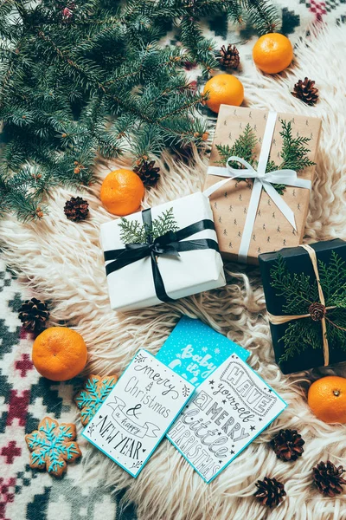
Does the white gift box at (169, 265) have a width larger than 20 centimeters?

No.

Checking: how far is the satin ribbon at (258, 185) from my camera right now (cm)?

94.3

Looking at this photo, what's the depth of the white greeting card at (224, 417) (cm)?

92.3

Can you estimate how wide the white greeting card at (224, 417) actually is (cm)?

9.7

